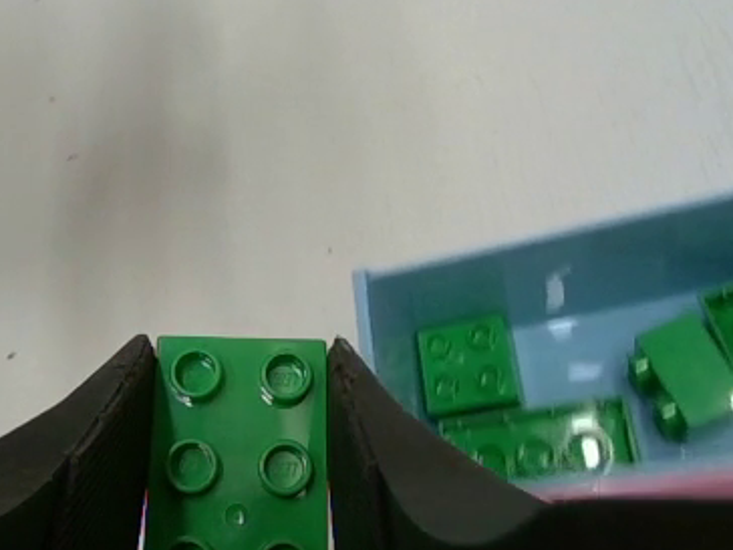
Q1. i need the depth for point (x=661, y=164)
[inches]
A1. 13 in or so.

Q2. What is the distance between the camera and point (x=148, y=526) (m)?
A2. The camera is 0.13 m from point (x=148, y=526).

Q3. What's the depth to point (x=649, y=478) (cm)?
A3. Estimated at 21 cm.

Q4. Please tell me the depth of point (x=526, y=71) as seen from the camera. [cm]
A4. Maybe 36 cm.

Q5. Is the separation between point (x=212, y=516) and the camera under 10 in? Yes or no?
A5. Yes.

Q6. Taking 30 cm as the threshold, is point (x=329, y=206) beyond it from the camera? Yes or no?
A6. Yes.

